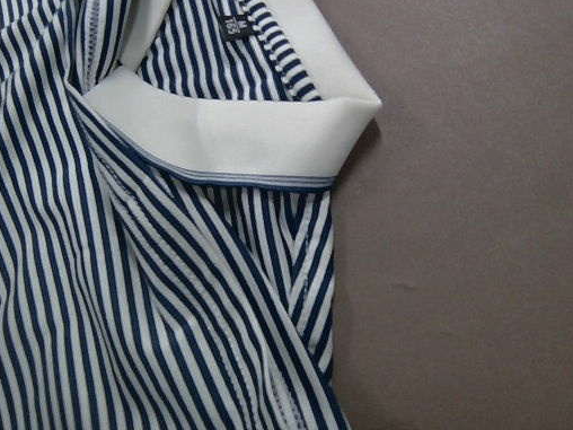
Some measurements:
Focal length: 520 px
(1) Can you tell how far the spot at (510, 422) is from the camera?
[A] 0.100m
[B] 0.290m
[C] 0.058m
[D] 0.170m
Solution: D
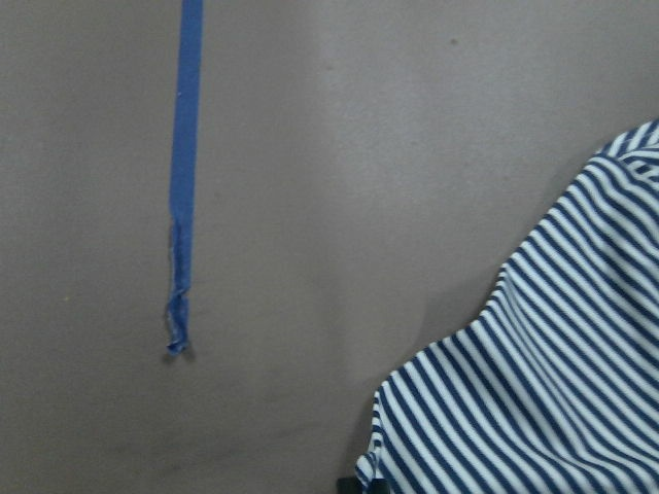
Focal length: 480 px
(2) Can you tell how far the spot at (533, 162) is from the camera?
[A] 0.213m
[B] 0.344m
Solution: A
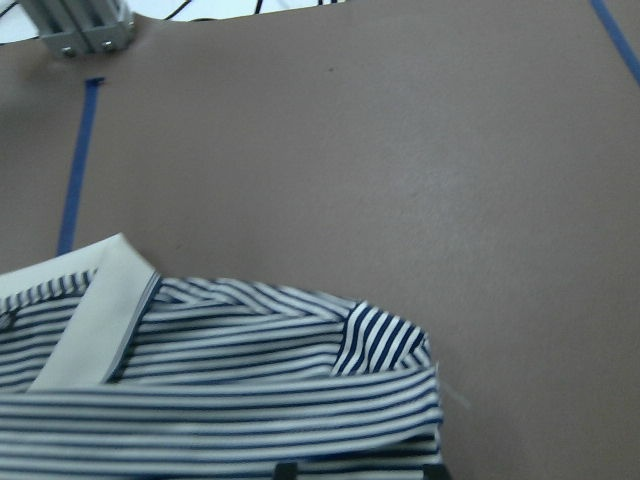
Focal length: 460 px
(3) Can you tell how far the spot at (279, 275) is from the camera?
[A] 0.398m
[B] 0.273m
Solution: B
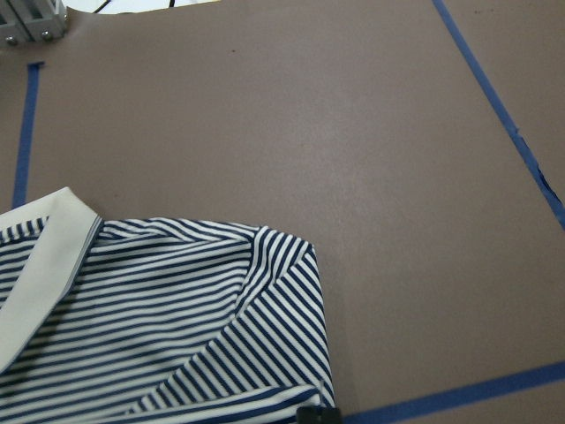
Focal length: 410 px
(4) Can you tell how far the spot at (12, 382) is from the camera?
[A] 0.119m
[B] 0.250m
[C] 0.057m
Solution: B
